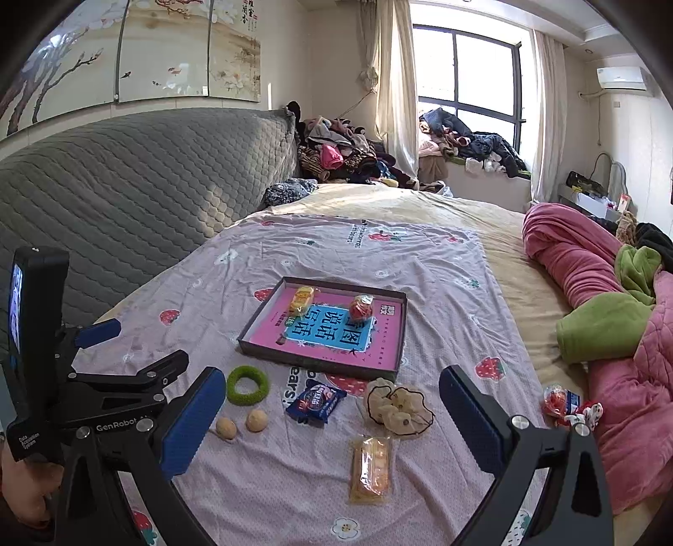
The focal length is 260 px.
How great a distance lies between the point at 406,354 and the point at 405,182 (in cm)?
201.5

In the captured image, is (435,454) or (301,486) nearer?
(301,486)

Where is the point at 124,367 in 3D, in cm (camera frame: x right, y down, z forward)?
(-44.3, 15.6, 39.7)

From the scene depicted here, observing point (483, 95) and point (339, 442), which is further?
point (483, 95)

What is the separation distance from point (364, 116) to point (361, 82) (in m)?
0.421

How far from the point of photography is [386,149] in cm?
225.0

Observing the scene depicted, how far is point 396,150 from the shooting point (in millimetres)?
2190

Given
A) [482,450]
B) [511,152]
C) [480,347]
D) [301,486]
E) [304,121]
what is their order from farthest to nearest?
[511,152] > [304,121] > [480,347] > [301,486] > [482,450]

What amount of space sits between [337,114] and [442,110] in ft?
4.331

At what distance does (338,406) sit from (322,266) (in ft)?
1.399

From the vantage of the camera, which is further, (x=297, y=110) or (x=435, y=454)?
(x=297, y=110)

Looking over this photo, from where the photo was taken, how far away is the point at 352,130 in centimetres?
215.3

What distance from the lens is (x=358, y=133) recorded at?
217.3cm

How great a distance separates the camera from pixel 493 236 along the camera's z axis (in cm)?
96.4

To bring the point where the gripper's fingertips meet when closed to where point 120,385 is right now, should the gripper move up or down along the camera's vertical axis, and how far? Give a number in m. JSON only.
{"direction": "down", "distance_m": 0.022}

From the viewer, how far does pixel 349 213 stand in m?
1.158

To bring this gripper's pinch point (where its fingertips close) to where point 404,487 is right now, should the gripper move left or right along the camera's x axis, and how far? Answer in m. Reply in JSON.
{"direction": "right", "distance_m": 0.091}

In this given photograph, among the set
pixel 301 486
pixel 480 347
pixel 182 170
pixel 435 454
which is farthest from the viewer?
pixel 182 170

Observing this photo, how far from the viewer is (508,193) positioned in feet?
7.424

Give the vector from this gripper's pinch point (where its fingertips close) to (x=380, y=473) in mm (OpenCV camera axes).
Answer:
(56, 186, 131)

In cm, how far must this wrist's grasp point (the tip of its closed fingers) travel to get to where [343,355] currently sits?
35.1

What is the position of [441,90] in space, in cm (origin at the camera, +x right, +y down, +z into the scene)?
(137.9, -262.2, 232.7)

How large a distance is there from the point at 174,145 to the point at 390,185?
1.616 m

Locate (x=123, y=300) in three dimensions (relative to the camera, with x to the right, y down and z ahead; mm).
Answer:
(-643, 21, 598)

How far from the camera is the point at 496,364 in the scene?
41.5cm

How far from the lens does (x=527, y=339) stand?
18.57 inches

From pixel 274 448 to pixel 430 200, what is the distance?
58.77 inches
